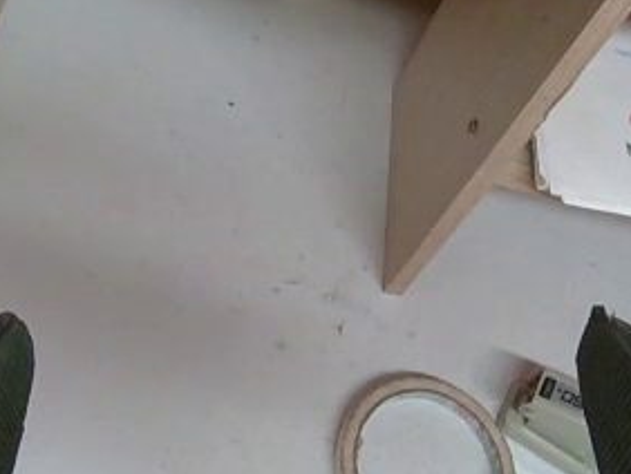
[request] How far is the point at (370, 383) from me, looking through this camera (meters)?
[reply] It's 0.456 meters away.
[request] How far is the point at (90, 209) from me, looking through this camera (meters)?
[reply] It's 0.462 meters away.
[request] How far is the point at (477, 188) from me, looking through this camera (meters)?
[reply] It's 0.410 meters away.
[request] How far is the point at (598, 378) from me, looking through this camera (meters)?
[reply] It's 0.140 meters away.
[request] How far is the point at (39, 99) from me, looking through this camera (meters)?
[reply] It's 0.487 meters away.
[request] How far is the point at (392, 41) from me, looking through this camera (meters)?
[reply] It's 0.590 meters away.
